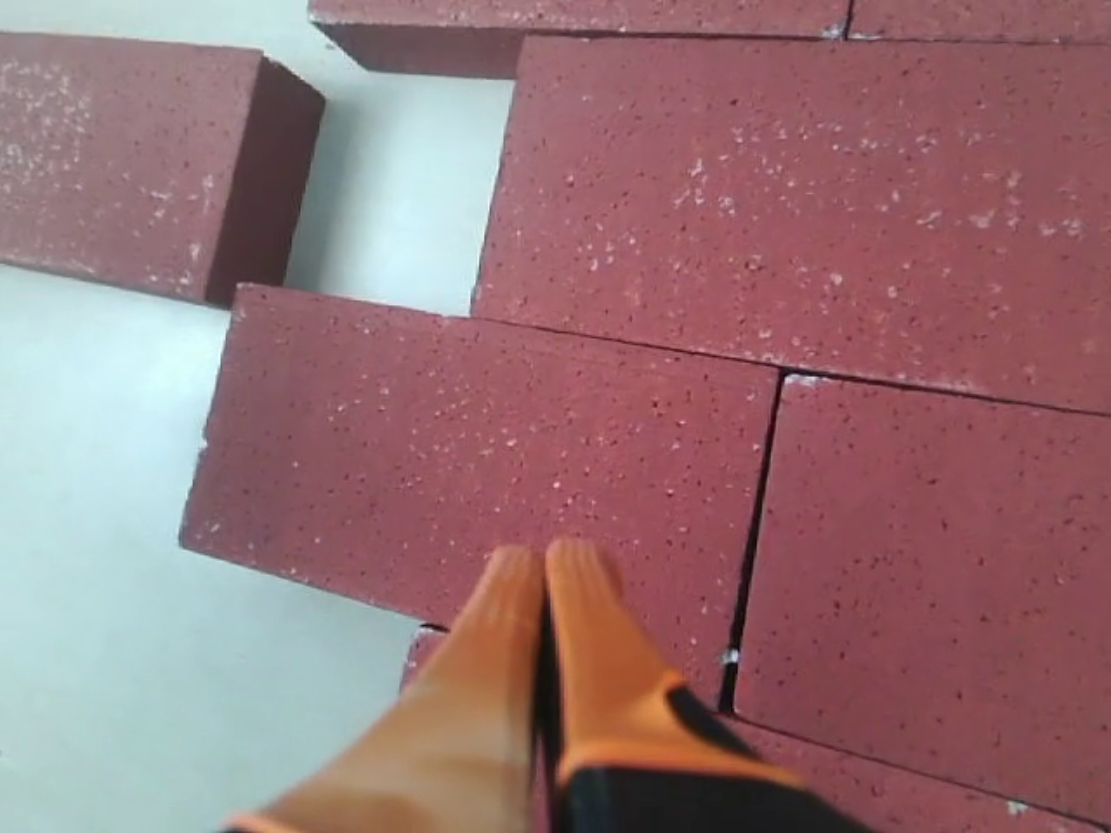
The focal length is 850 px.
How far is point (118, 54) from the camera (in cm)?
43.3
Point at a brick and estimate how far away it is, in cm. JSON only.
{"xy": [148, 181], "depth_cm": 41.7}
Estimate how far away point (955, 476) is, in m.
0.279
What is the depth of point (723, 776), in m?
0.066
